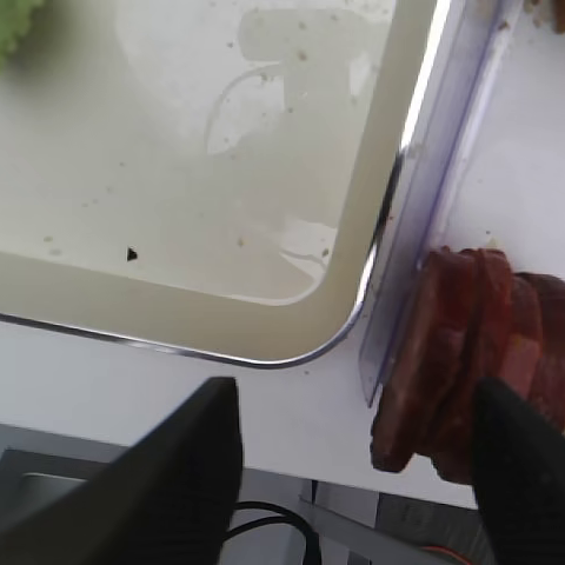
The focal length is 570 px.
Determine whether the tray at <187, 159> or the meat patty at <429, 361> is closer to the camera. the meat patty
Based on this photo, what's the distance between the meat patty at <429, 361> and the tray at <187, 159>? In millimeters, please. 100 mm
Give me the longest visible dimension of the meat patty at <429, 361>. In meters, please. 0.059 m
